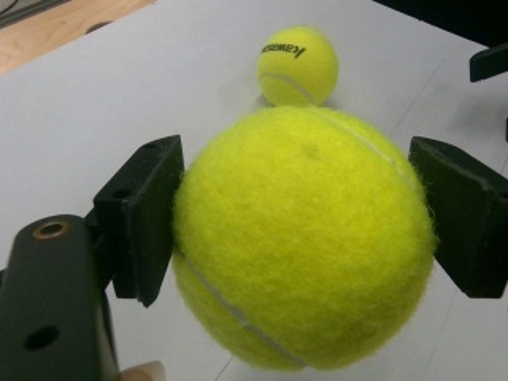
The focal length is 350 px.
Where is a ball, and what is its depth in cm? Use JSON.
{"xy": [302, 238], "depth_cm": 7.6}
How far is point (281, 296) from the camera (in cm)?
7.7
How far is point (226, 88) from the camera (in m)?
0.31
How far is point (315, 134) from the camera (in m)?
0.09
